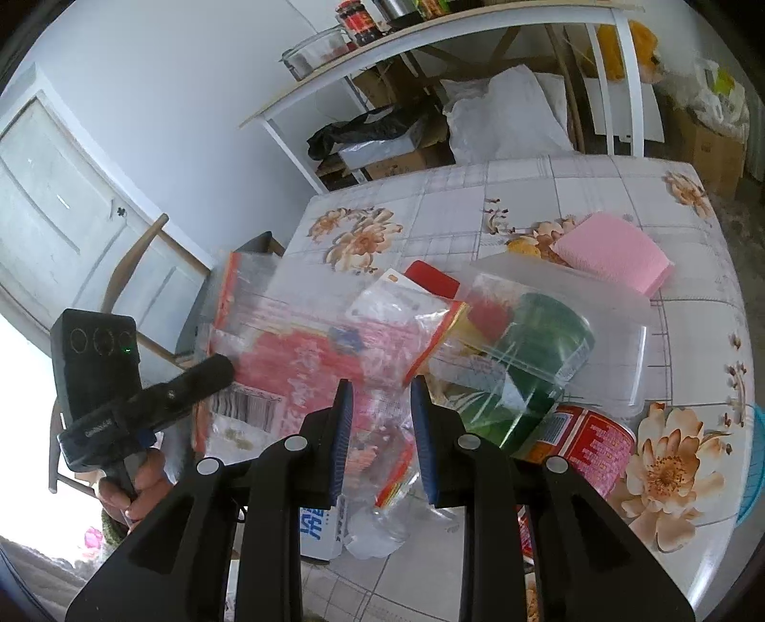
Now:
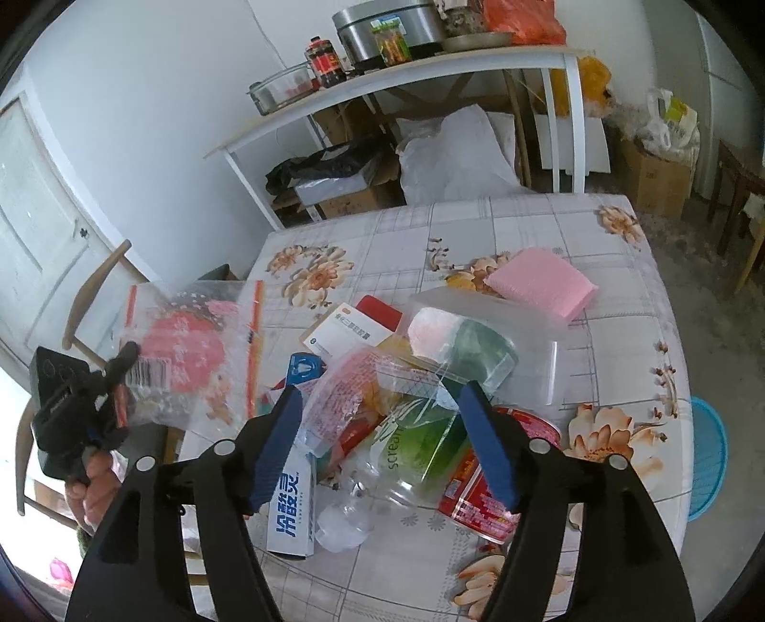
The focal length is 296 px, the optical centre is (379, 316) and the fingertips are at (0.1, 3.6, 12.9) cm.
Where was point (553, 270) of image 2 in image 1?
[626, 238]
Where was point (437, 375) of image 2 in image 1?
[502, 363]
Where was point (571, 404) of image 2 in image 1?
[645, 401]
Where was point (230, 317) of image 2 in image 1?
[268, 286]
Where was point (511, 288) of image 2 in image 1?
[582, 257]
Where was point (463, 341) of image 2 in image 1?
[532, 320]
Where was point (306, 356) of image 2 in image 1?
[347, 329]
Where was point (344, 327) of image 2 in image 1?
[390, 297]
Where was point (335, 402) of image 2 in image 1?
[382, 388]
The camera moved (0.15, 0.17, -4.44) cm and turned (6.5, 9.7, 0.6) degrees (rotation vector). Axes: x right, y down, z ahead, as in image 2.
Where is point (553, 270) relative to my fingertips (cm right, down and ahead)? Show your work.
Same point in image 1: (626, 238)
Lens distortion: too large to triangulate
Depth ≈ 28.9 cm
Right of the camera ≈ 19.7 cm
Down from the camera ≈ -5.2 cm
From the fingertips = (right, down, depth) - fingertips = (19.7, -5.2, 28.9) - (0.1, 3.6, 12.9) = (19.6, -8.8, 16.0) cm
Between the fingers? no
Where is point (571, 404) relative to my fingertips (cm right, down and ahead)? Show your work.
Same point in image 1: (645, 401)
Lens distortion: too large to triangulate
Depth ≈ 21.8 cm
Right of the camera ≈ 17.5 cm
Down from the camera ≈ 8.0 cm
From the fingertips = (right, down, depth) - fingertips = (17.5, 8.0, 21.8) - (0.1, 3.6, 12.9) = (17.4, 4.4, 8.9) cm
Between the fingers? no
